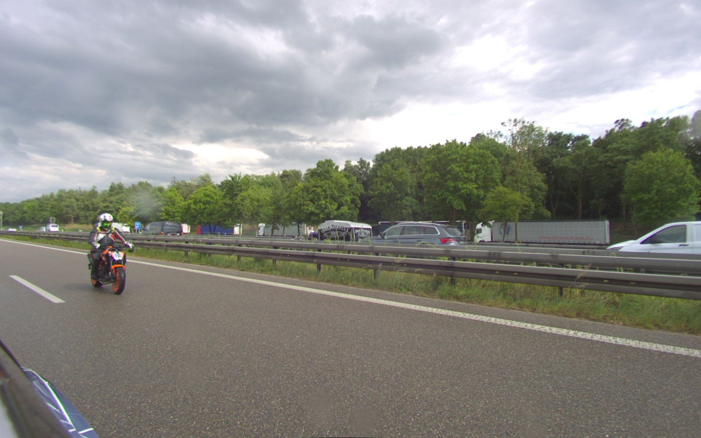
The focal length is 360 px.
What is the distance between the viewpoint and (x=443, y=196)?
38217 mm

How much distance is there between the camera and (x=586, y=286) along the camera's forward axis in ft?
18.6

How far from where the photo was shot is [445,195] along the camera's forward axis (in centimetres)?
3810

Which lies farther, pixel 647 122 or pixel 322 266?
pixel 647 122

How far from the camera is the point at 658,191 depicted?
28938 millimetres

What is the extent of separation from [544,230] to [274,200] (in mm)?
43888

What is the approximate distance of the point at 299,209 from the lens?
5216 centimetres

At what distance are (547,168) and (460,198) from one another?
144 feet

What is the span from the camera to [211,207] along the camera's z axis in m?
71.6

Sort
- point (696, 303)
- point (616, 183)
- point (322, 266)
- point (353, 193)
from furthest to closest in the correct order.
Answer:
point (616, 183) → point (353, 193) → point (322, 266) → point (696, 303)

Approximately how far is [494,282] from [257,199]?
57.3 meters

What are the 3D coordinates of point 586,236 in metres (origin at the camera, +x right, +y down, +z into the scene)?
(29.82, 2.21, 44.97)

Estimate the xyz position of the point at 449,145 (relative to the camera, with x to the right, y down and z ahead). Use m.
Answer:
(12.04, -8.15, 42.12)

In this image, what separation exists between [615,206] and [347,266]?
84.6 meters

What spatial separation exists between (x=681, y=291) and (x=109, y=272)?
10468 millimetres

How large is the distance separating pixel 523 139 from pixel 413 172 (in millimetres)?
38635

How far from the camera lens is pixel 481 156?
39.9 metres

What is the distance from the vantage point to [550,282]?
6.13 metres

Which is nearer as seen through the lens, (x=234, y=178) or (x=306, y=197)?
(x=306, y=197)

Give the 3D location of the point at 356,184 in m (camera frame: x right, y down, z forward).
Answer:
(1.70, -4.92, 56.32)

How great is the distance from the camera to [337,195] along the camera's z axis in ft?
165

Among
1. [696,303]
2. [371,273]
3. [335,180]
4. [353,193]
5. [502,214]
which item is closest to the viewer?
[696,303]

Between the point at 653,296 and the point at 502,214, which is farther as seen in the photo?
the point at 502,214
